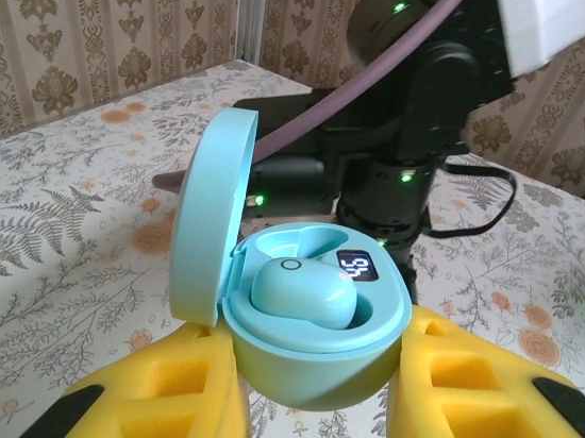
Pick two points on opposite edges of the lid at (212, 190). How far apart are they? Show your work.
True size ≈ 4.5 cm
Edge pixels: (188, 320), (229, 107)
Size in pixels = sqrt((229 - 188)^2 + (320 - 107)^2) = 217 px
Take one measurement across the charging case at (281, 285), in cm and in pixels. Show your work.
True size ≈ 5.2 cm
Edge pixels: (184, 181), (378, 388)
Size in pixels = sqrt((378 - 184)^2 + (388 - 181)^2) = 284 px
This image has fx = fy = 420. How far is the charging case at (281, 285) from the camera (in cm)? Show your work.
Distance from the camera = focal length * true size / size in pixels = 420 * 5.2 / 284 = 7.7 cm
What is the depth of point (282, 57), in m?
0.904
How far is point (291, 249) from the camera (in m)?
0.106
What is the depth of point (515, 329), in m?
0.415
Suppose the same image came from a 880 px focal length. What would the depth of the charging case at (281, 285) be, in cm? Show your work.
Distance from the camera = focal length * true size / size in pixels = 880 * 5.2 / 284 = 16.1 cm
